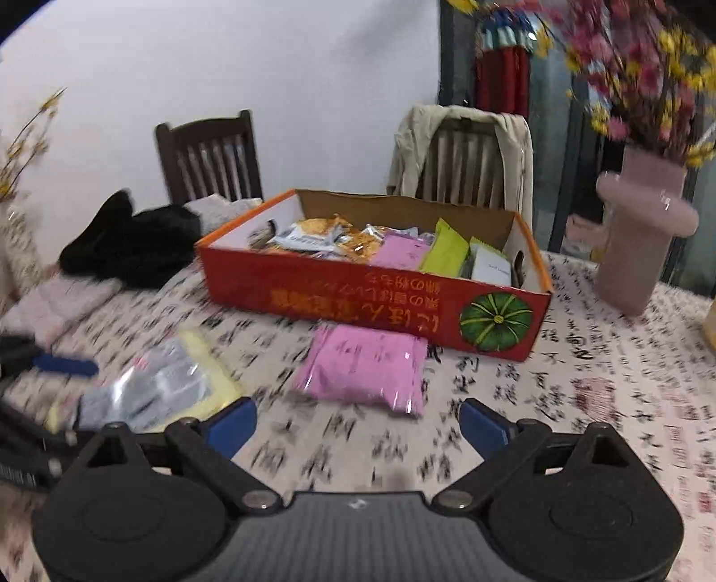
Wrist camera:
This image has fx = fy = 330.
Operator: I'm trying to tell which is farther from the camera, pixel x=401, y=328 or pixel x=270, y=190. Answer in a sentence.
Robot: From the camera's viewpoint, the farther of pixel x=401, y=328 and pixel x=270, y=190 is pixel x=270, y=190.
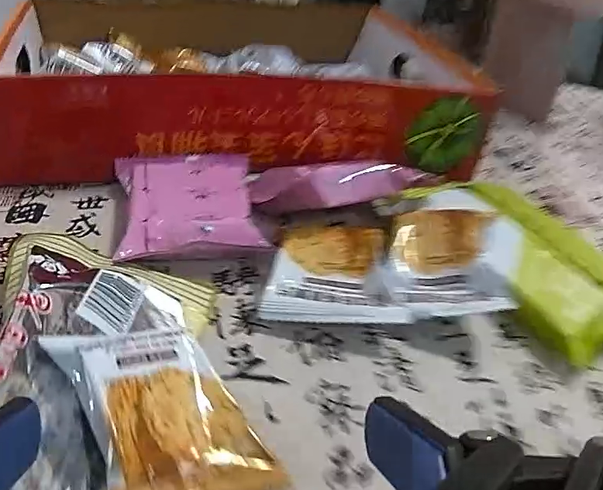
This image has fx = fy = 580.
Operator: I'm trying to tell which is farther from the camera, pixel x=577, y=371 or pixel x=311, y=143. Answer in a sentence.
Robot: From the camera's viewpoint, the farther of pixel x=577, y=371 and pixel x=311, y=143 is pixel x=311, y=143.
